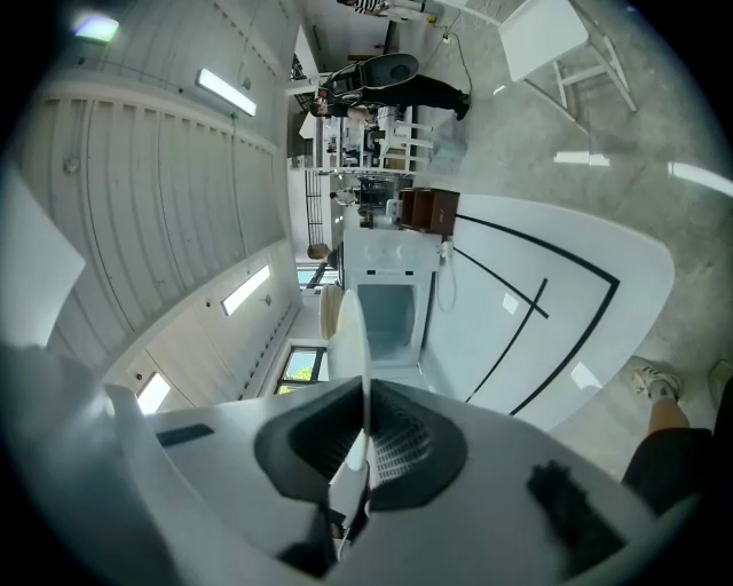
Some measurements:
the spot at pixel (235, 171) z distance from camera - 1.86 m
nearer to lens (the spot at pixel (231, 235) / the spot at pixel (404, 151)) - The spot at pixel (231, 235)
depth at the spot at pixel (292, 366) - 3.10 m
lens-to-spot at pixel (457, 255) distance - 0.36 m
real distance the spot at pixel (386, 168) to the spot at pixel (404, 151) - 0.46 m
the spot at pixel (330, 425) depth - 0.07 m
